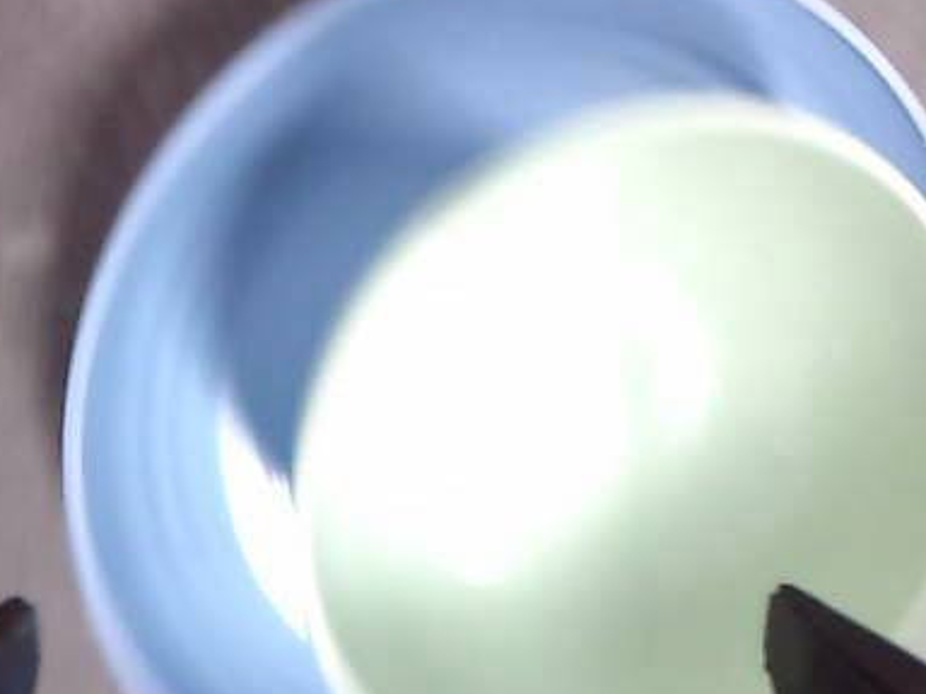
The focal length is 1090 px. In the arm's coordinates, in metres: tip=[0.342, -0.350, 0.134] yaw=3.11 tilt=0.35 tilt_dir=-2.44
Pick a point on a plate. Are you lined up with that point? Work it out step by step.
Plate: pixel (184, 480)
Where the gripper would land: (313, 491)
Offset right in the picture ~ -0.019 m
Offset up in the picture ~ -0.006 m
Picture right, in the arm's axes = (cos(yaw), sin(yaw)) = (cos(3.11), sin(3.11)) = (-1.000, 0.032)
Picture up, in the arm's axes = (-sin(yaw), cos(yaw)) = (-0.032, -1.000)
Move = offset right * picture right + offset up * picture up = -0.019 * (-1.000, 0.032) + (-0.006) * (-0.032, -1.000) = (0.019, 0.005) m
New position = tip + move = (0.342, -0.350) + (0.019, 0.005) = (0.361, -0.345) m
Distance to move = sqrt(0.019**2 + 0.005**2) = 0.01965 m
Lined up (within 0.02 m)? 0.01965 < 0.02, so yes
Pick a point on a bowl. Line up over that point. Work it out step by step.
Bowl: pixel (654, 480)
Where the gripper would land: (313, 491)
Offset right in the picture ~ 0.089 m
Offset up in the picture ~ -0.015 m
Picture right, in the arm's axes = (cos(yaw), sin(yaw)) = (cos(3.11), sin(3.11)) = (-1.000, 0.032)
Picture up, in the arm's axes = (-sin(yaw), cos(yaw)) = (-0.032, -1.000)
Move = offset right * picture right + offset up * picture up = 0.089 * (-1.000, 0.032) + (-0.015) * (-0.032, -1.000) = (-0.089, 0.018) m
New position = tip + move = (0.342, -0.350) + (-0.089, 0.018) = (0.253, -0.332) m
Distance to move = sqrt((-0.089)**2 + 0.018**2) = 0.091 m
Lined up before the move (within 0.02 m)? 0.091 >= 0.02, so no
